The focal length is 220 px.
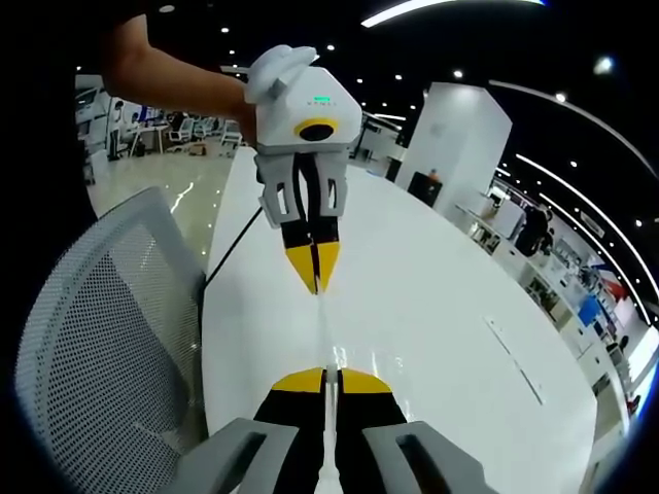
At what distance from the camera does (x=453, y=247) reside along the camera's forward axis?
796mm

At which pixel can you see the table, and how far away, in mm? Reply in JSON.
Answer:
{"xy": [443, 340], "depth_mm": 342}

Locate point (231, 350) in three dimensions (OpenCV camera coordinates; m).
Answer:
(-0.118, 0.104, 0.226)

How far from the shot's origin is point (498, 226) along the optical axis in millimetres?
1867

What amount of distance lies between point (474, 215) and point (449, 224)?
4.692ft

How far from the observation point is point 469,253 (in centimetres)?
81.5

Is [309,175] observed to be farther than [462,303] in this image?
No

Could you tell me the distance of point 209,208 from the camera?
2.335 metres

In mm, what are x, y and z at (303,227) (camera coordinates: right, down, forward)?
(-23, -30, 182)

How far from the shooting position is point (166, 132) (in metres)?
3.509

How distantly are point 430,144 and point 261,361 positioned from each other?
10.530 feet

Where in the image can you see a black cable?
(234, 245)

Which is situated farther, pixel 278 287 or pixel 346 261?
pixel 346 261

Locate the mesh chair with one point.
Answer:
(93, 340)

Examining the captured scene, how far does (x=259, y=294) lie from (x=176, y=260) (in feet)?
0.459

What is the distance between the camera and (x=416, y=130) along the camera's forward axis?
8.697ft

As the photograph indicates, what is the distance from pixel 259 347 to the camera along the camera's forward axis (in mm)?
244

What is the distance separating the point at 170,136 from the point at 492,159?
22.159 ft

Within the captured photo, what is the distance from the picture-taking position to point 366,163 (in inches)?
217.15

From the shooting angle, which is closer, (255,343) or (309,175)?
(309,175)
